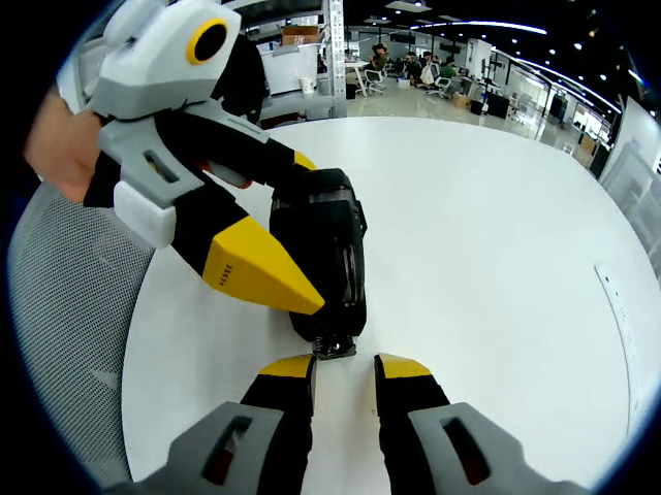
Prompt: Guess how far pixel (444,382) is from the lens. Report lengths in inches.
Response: 4.4 inches.

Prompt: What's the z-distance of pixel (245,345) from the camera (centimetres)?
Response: 13.5 centimetres.

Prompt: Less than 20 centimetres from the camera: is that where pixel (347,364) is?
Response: Yes.

